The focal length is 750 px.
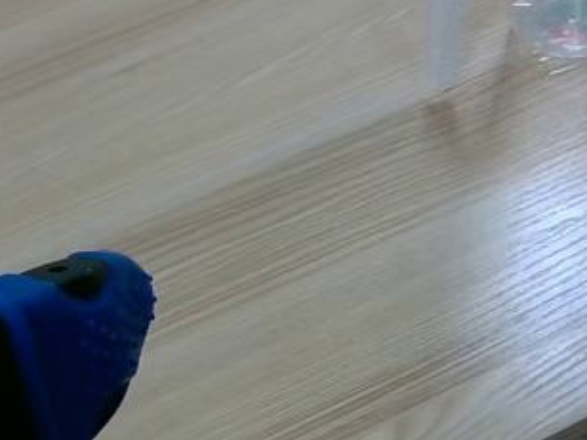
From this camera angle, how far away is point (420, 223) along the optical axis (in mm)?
357

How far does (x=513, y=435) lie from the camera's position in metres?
0.280

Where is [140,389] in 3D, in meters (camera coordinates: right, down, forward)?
(-0.068, 0.076, 0.343)

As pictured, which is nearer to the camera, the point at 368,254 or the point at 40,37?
the point at 368,254

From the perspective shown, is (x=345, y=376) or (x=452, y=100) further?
(x=452, y=100)

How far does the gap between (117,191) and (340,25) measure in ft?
0.555

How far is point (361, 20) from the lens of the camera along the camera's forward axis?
1.537ft

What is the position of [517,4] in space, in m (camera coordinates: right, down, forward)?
(0.118, -0.114, 0.387)

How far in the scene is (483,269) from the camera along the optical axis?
33.1cm

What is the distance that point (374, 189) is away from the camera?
1.244 feet

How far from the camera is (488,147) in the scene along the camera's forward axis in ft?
1.233

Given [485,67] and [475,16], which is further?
[475,16]

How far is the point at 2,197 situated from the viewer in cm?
45.4

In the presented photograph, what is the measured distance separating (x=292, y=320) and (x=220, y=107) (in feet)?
0.530

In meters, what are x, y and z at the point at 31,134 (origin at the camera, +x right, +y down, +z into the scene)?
(-0.158, -0.052, 0.484)

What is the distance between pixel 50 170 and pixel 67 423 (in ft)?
1.258

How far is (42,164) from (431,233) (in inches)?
9.48

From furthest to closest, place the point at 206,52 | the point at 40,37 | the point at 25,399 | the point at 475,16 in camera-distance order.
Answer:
the point at 40,37 > the point at 206,52 > the point at 475,16 > the point at 25,399

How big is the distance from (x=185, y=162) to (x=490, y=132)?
16.8 cm

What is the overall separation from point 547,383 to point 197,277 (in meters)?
0.176

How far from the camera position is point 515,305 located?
31.5 cm

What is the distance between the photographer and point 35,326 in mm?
88

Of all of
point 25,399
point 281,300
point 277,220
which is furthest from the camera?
point 277,220
